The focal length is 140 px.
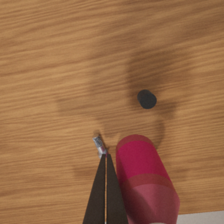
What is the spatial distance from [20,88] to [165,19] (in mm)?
177

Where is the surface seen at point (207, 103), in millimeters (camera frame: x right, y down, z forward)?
(117, -10, 175)

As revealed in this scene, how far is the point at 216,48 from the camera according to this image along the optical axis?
152 millimetres

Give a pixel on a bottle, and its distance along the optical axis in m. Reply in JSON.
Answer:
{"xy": [145, 183], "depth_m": 0.118}

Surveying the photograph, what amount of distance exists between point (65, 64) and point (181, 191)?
0.840 feet

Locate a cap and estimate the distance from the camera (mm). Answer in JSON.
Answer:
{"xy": [146, 99], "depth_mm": 152}

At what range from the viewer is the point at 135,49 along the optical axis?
0.152 m

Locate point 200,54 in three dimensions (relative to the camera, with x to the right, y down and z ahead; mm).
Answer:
(95, -62, 154)

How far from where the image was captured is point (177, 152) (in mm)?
202

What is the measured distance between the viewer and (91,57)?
0.506ft

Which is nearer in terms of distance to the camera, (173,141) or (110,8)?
(110,8)

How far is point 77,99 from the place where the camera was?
171mm

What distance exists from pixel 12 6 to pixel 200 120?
0.805 ft

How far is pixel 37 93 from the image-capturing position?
0.168 meters

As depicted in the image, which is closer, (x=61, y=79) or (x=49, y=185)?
(x=61, y=79)

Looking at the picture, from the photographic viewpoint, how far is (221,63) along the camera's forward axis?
0.518 feet

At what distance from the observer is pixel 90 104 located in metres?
0.174

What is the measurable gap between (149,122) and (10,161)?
0.212 metres

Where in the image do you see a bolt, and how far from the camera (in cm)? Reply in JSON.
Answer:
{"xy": [99, 146], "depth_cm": 18.3}

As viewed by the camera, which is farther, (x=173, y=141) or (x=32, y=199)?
(x=32, y=199)
